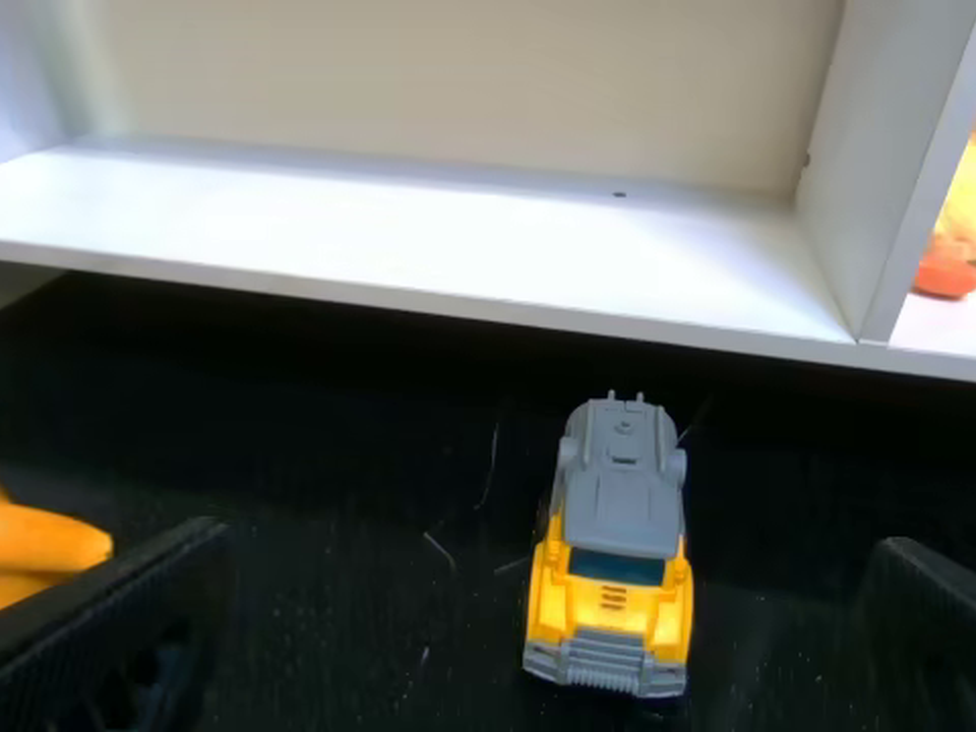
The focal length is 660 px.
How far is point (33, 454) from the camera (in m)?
0.338
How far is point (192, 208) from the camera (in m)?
0.382
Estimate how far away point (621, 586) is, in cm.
22.1
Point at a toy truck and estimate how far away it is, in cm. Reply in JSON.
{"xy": [606, 633], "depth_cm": 21.4}
